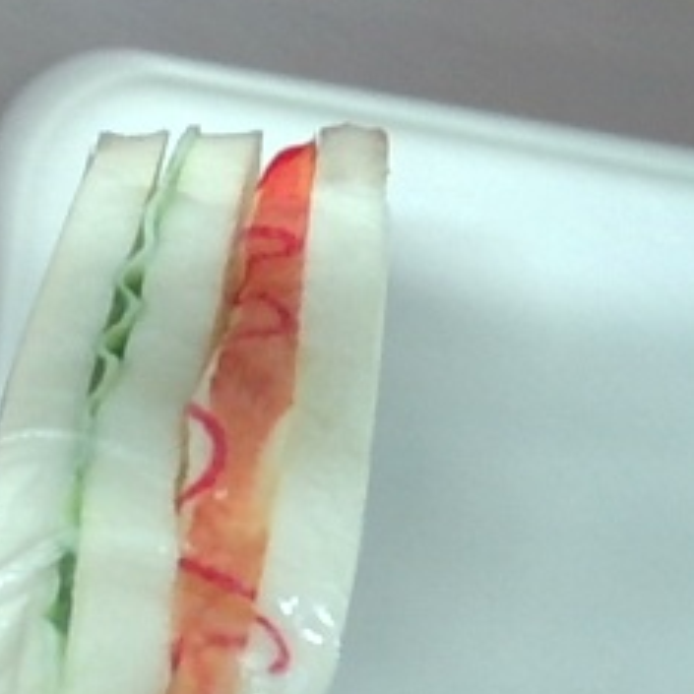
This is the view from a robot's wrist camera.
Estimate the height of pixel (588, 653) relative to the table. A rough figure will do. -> 0 cm
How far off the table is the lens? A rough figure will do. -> 30 cm
